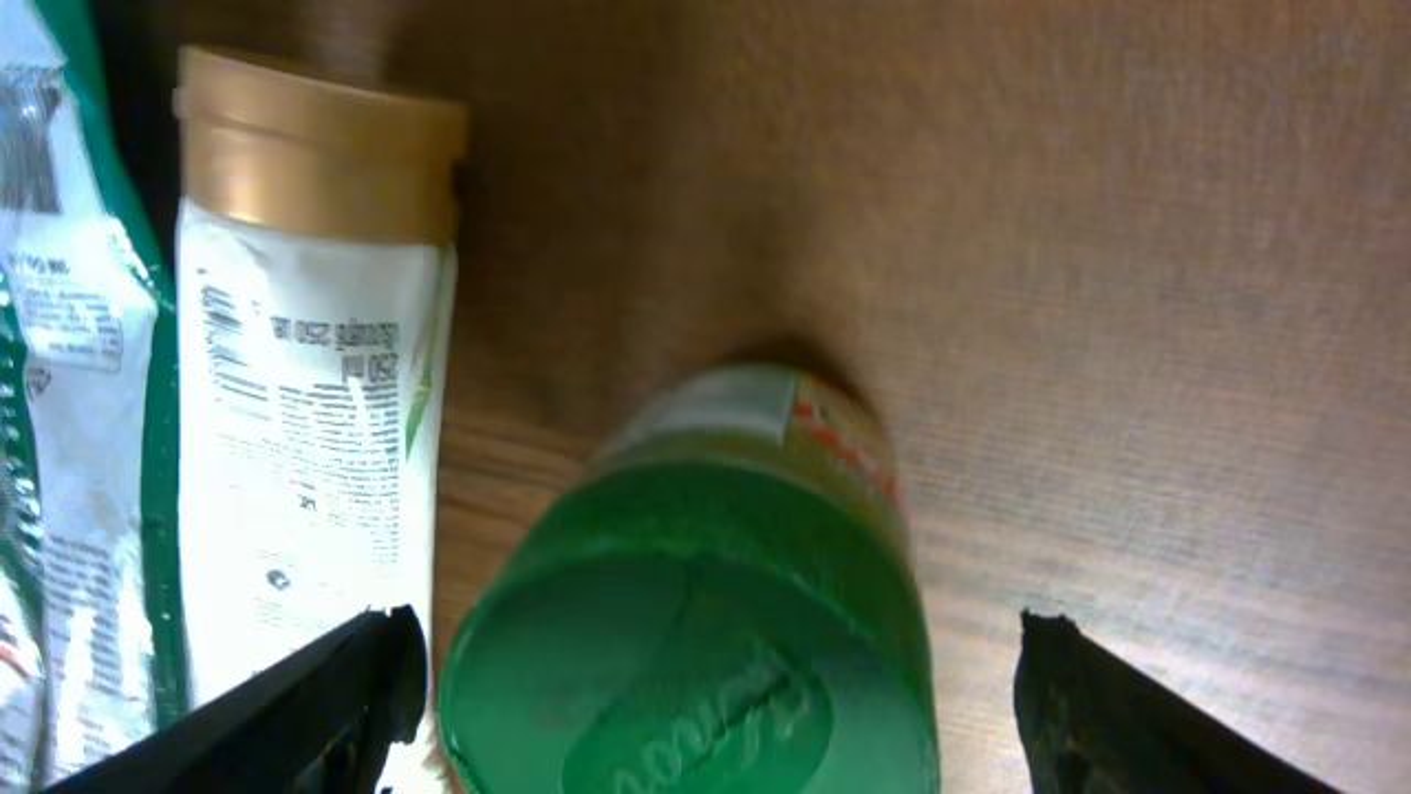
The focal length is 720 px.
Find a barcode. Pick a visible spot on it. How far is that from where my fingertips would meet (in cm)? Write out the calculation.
Where the fingertips would meet: pixel (697, 657), depth ≈ 9.5 cm
Barcode: pixel (248, 395), depth ≈ 13.5 cm
Forward = object depth − fingertip depth = 13.5 − 9.5 = 4.0 cm
Right of the fingertips ≈ -8.6 cm
Down from the fingertips ≈ -3.5 cm
Straight-line distance = √(forward² + right² + down²) = √(4.0² + (-8.6)² + (-3.5)²) = 10.1 cm
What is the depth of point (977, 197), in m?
0.143
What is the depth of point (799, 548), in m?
0.086
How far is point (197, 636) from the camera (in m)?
0.168
